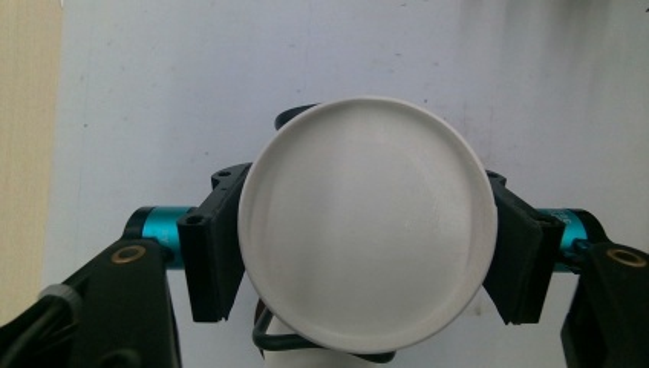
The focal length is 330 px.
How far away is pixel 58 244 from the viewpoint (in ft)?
0.890

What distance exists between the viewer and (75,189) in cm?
27.2

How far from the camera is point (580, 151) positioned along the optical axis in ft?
0.907

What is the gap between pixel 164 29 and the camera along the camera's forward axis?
0.894 ft

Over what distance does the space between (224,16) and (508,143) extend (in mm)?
259

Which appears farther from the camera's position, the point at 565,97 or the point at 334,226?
the point at 565,97

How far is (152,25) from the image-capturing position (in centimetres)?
27.2

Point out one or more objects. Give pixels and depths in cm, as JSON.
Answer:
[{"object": "top cup", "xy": [368, 223], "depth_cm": 6.9}]

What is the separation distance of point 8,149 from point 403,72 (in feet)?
1.140

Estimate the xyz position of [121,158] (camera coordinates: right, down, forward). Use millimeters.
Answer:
(-167, -21, 272)

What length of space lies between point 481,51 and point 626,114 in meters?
0.134

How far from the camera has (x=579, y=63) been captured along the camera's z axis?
0.277 metres

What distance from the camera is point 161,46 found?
273 mm

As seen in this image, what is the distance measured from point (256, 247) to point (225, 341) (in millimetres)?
243

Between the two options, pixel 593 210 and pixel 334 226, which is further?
pixel 593 210

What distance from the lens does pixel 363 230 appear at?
2.70 inches

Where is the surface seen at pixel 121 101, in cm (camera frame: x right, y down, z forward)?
(-16.8, -6.8, 27.2)

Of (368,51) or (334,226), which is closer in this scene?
(334,226)
